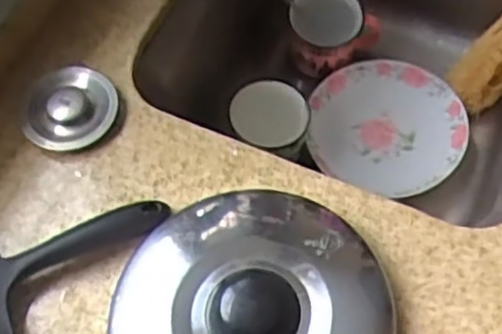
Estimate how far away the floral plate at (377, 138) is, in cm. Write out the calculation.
Endpoints: (307, 129), (469, 129)
Physical size ≈ 19.6 cm
Size in the image = 469 - 307 = 162 px
Focal length ≈ 720 px
Depth = focal length × physical size / size in the image = 720 × 19.6 / 162 = 87.1 cm
